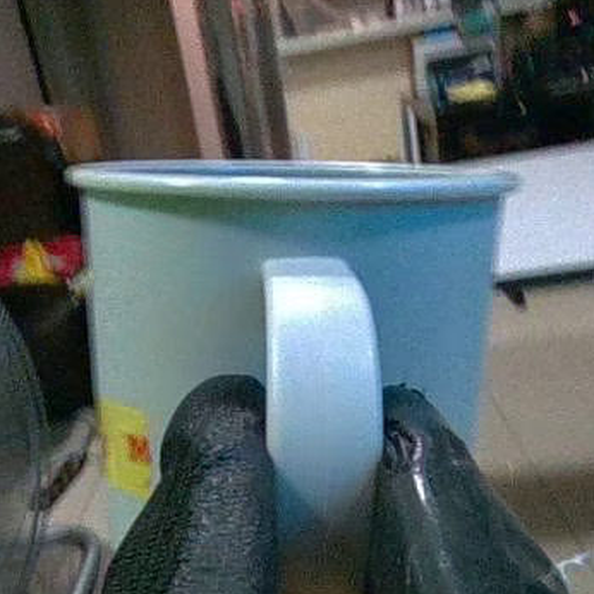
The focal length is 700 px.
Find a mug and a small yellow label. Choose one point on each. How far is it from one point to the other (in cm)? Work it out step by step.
Mug: at (332, 282), depth ≈ 8.7 cm
Small yellow label: at (126, 430), depth ≈ 13.4 cm
Difference across the image ≈ 4.1 cm
Depth difference = 13.4 − 8.7 = 4.7 cm
Straight-line distance = √(difference across the image² + depth difference²) = √(4.1² + 4.7²) = 6.2 cm
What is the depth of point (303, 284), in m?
0.09
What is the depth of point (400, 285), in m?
0.11
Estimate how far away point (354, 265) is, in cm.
10.5
